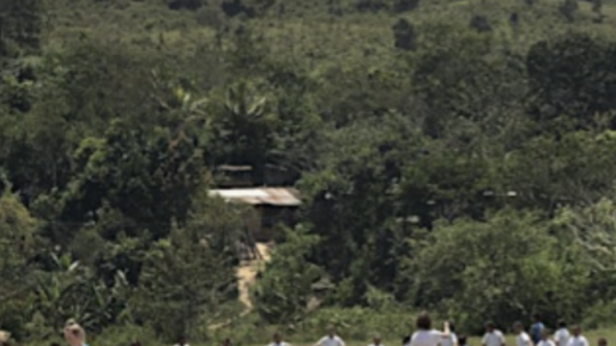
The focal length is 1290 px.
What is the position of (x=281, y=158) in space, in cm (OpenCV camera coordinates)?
(-160, -84, 7671)

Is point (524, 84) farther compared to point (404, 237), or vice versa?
point (524, 84)

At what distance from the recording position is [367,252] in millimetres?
60426

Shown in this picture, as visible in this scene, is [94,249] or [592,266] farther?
[94,249]

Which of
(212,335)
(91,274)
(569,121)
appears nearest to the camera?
(212,335)

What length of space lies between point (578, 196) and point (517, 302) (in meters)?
15.2

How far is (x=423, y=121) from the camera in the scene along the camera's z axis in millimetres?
77068

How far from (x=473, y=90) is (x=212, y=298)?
106 feet

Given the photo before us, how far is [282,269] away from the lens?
53847 millimetres

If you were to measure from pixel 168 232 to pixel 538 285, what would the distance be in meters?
23.2

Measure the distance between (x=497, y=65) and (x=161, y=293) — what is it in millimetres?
37483

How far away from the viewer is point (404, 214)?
6145 cm

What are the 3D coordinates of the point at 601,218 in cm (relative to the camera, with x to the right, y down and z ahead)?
(1156, 180, 5090)

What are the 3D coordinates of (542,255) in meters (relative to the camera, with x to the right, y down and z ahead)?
(8.85, 3.12, 48.64)

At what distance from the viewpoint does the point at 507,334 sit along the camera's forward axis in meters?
44.2

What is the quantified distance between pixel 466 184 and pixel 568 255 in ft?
35.6

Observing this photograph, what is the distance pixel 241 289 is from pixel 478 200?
1226 cm

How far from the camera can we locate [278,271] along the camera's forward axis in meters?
53.9

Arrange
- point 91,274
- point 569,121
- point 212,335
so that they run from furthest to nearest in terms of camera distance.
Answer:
point 569,121 > point 91,274 > point 212,335

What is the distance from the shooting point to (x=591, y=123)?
7734 centimetres

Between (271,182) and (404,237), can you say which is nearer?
(404,237)

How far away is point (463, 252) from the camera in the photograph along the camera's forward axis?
48425 mm

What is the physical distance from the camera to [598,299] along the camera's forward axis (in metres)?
48.3
